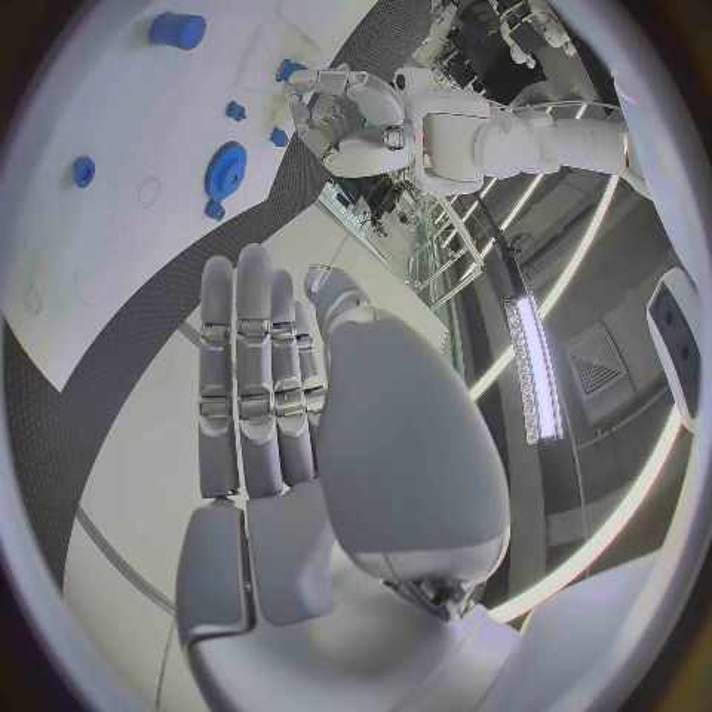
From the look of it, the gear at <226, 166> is 0.167 metres from the camera.
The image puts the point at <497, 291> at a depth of 2.312 metres.
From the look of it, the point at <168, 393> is 0.596 metres from the camera.
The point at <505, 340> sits 2.043 metres from the camera.
